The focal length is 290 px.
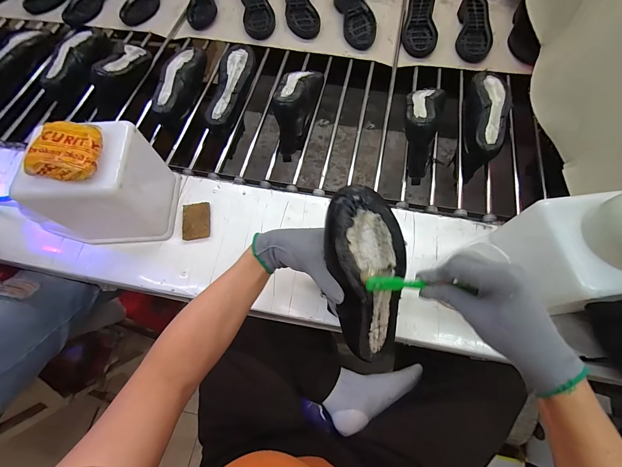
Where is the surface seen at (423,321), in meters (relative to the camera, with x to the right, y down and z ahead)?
(0.182, 0.143, 0.465)

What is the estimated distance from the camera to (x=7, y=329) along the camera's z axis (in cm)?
54.3

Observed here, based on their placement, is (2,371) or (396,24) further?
(396,24)

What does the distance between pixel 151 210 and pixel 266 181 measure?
0.23 metres

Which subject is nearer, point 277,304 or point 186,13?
point 277,304

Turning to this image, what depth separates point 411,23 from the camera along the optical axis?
0.81 meters

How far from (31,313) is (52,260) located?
0.13m

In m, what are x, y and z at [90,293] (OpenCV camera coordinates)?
(-0.487, 0.134, 0.633)

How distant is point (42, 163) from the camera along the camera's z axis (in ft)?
1.23

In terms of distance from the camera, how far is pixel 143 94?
0.76m

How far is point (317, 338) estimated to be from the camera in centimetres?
59.4

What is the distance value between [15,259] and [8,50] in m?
0.58

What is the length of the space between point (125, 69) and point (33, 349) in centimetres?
62.9

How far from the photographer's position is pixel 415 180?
2.039 ft

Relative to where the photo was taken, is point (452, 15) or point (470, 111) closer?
point (470, 111)

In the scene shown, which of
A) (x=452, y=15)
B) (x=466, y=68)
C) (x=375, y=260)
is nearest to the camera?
(x=375, y=260)

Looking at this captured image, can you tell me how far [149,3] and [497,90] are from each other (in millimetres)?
1019

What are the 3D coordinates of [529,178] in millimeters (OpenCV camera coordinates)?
(538, -135, 705)

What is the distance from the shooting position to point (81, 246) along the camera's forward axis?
52.7 cm

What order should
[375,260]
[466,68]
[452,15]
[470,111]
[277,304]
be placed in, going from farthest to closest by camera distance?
[452,15] > [466,68] > [470,111] > [277,304] > [375,260]

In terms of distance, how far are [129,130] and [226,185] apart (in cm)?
18.5

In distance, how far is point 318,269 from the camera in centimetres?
32.2

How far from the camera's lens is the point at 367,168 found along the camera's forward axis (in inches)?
32.69
